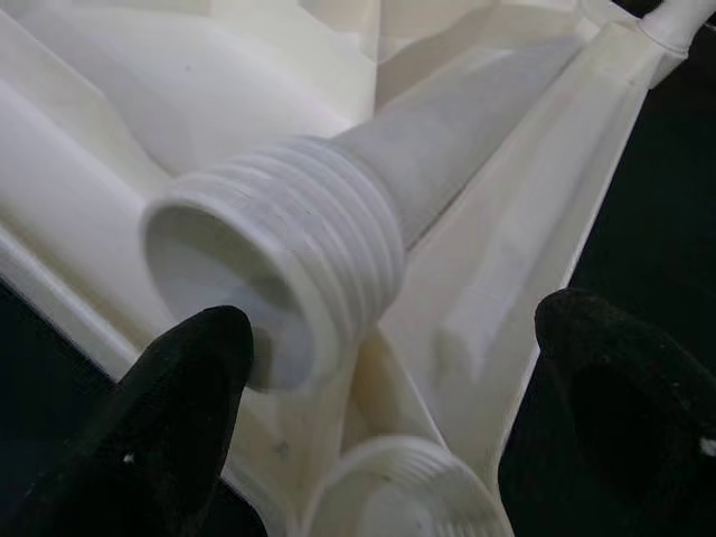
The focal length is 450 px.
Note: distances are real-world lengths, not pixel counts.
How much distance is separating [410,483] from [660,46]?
397mm

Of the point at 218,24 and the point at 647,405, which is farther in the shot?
the point at 218,24

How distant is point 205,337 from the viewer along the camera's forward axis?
0.076m

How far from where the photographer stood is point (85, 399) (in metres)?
0.120

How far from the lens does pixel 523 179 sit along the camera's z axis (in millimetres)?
231

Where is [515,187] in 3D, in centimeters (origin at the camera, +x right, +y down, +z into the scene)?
(7.7, -3.8, 22.5)

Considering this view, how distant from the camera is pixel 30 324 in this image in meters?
0.124

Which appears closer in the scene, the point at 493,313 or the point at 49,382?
the point at 49,382

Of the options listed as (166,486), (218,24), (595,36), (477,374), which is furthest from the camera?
(595,36)

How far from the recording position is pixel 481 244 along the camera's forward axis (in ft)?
0.645

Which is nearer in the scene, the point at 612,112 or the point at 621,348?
the point at 621,348

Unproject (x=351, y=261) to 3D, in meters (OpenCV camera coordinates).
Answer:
(-0.001, 0.000, 0.083)

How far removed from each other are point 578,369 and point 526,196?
0.524 feet

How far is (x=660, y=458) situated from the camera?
6.3 cm

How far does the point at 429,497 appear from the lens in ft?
0.399

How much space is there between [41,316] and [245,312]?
0.074 metres

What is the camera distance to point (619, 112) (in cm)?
30.7

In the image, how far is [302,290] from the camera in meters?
0.079

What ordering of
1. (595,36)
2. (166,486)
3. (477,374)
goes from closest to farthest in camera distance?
(166,486) < (477,374) < (595,36)

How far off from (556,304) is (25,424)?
0.130 meters

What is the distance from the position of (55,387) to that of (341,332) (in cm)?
8.7

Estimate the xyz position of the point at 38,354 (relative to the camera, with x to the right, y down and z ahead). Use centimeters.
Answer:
(-8.6, 2.4, 12.1)

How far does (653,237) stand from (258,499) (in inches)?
10.92
